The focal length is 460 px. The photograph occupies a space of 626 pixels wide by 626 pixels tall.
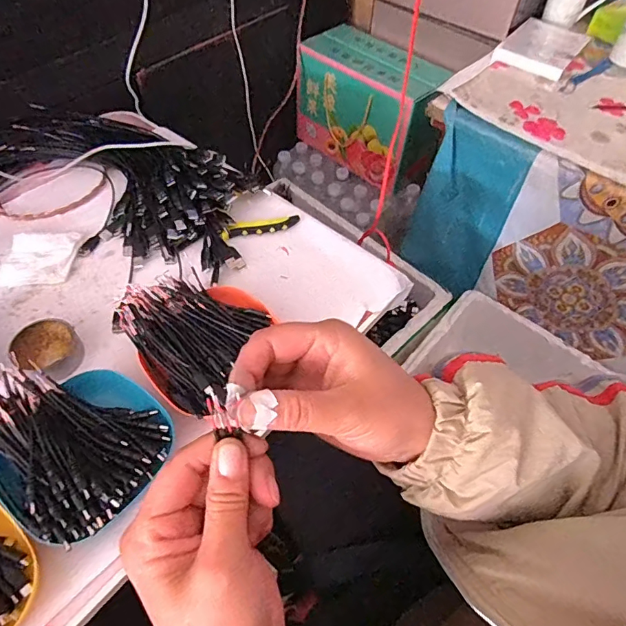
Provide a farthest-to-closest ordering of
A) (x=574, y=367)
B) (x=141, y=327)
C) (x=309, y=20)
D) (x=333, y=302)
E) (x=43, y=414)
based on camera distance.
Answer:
(x=309, y=20)
(x=574, y=367)
(x=333, y=302)
(x=141, y=327)
(x=43, y=414)

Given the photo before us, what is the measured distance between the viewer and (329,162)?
1143mm

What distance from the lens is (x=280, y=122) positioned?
1141 millimetres

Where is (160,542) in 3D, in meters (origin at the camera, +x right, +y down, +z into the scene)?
(-0.071, 0.107, 0.214)

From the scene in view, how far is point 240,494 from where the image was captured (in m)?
0.23

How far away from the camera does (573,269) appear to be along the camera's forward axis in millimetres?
780

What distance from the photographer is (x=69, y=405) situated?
42.4 centimetres

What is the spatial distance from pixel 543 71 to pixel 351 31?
0.43m

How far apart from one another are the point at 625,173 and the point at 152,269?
26.86 inches

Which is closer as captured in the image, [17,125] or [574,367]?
[17,125]

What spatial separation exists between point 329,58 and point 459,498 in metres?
0.97

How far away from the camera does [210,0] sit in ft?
2.61

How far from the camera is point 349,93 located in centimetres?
98.8

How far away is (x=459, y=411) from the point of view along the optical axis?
26.9 centimetres

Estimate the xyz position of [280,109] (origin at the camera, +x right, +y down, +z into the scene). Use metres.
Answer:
(-0.077, -0.482, 1.087)

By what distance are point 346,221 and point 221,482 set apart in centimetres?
88.3

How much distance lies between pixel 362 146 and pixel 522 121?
1.294ft

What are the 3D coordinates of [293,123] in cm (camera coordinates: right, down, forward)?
(-4.9, -47.3, 114.8)

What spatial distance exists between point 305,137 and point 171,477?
3.515ft

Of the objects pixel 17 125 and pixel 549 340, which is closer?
pixel 17 125

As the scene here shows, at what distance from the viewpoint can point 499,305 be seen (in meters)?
0.90

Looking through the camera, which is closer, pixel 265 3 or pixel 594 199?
pixel 594 199

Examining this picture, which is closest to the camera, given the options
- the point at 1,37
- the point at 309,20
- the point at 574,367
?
the point at 1,37
